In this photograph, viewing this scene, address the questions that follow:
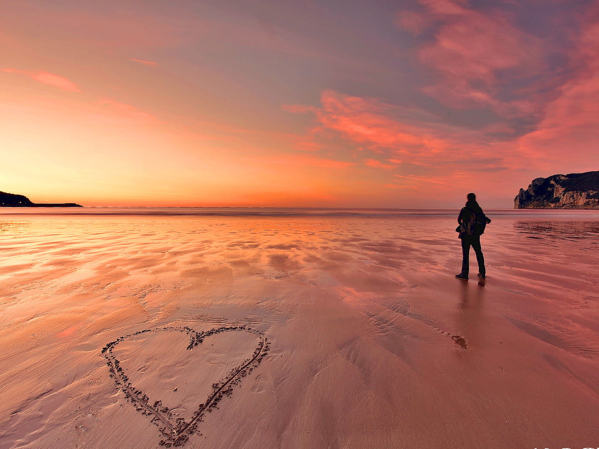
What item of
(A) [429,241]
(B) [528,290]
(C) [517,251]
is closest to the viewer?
(B) [528,290]

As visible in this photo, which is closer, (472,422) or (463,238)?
(472,422)

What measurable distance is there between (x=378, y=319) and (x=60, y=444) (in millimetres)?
4203

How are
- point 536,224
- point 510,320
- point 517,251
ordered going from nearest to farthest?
point 510,320
point 517,251
point 536,224

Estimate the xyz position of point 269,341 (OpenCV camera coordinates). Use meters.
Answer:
(-0.45, 1.77, 3.67)

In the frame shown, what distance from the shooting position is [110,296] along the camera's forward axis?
546cm

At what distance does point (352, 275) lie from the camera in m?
7.19

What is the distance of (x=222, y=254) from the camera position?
996 centimetres

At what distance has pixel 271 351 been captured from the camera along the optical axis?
3.43 m

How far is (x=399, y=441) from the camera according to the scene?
83.0 inches

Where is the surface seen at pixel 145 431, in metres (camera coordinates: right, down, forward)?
(-1.38, 1.86, 2.18)

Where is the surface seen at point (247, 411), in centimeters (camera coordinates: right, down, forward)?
(-51, 184, 239)

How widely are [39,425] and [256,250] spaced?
8734 mm

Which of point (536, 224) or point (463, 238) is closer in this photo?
point (463, 238)

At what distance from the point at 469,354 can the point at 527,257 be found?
9017mm

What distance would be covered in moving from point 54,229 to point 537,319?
2913 centimetres

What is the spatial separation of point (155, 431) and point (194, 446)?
0.44 m

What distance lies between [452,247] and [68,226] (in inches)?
1232

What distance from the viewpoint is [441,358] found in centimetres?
328

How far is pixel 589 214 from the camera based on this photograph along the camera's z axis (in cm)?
5222

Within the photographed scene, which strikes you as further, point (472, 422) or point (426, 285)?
point (426, 285)

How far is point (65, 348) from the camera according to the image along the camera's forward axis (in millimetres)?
3482

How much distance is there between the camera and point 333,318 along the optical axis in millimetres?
4477
